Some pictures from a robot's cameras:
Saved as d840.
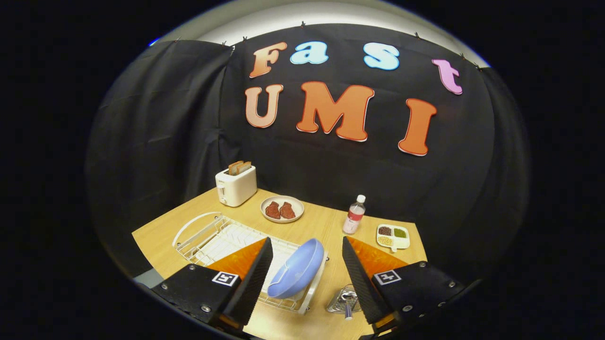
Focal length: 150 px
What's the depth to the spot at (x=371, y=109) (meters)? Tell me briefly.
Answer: Approximately 0.575 m.
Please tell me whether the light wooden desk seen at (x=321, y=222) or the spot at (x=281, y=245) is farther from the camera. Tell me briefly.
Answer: That would be the light wooden desk seen at (x=321, y=222).
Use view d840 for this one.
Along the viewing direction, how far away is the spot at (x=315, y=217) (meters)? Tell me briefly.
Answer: 0.632 m.
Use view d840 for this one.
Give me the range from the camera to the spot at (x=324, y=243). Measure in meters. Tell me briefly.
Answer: I'd say 0.490 m.
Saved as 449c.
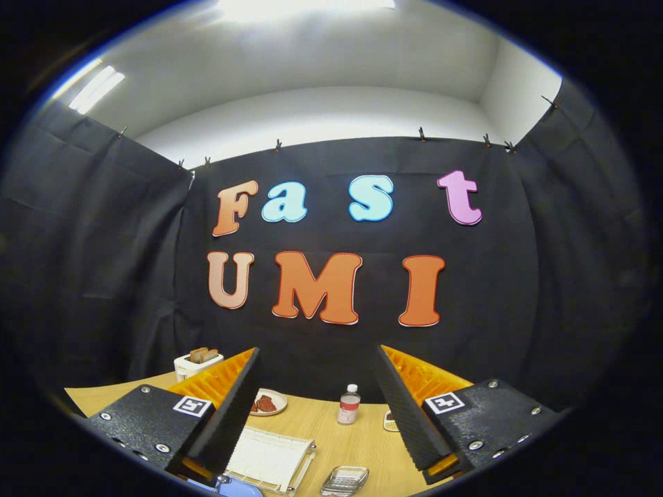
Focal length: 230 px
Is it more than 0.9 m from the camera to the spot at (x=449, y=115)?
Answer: yep
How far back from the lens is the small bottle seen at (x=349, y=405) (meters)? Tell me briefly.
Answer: 0.480 m, roughly.
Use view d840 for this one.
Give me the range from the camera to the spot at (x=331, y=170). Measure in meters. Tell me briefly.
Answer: The depth is 0.729 m.
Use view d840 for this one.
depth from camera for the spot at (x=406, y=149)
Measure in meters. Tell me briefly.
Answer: About 0.569 m.
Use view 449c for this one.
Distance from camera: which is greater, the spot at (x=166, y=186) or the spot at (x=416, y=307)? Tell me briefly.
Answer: The spot at (x=166, y=186).
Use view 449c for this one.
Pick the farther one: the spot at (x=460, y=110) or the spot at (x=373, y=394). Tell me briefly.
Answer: The spot at (x=460, y=110), it's more distant.
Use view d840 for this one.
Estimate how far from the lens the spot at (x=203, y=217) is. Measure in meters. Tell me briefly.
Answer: I'd estimate 0.509 m.
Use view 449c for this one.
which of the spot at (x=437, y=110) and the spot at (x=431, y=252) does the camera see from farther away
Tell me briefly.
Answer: I'd go with the spot at (x=437, y=110).
